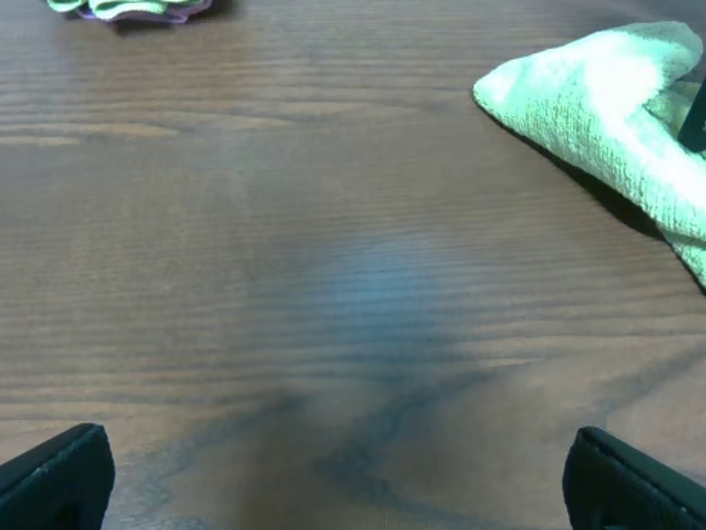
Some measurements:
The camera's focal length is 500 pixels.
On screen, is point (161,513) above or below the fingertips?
below

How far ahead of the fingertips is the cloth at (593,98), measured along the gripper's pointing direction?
approx. 21.9 cm

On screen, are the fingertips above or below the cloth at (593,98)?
below

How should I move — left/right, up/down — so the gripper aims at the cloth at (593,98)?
right: 14.4 cm, then up: 4.0 cm

